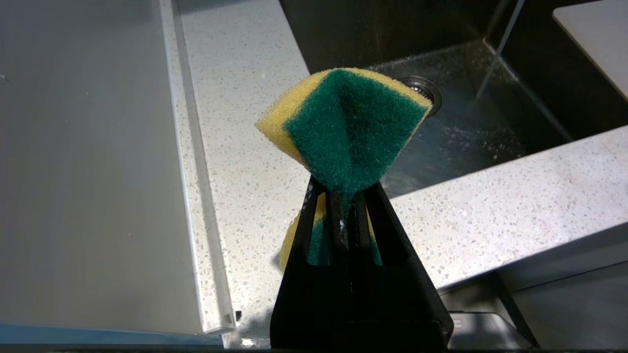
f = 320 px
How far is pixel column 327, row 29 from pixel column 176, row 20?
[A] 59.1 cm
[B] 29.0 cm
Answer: [B]
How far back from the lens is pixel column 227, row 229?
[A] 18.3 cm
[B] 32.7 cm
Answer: [B]
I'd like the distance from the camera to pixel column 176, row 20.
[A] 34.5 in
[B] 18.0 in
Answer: [B]
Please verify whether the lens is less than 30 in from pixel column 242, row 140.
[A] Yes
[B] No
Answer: [A]
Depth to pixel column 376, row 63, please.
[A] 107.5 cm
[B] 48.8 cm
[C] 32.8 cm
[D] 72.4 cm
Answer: [D]
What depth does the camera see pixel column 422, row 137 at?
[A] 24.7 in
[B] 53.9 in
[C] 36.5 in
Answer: [A]
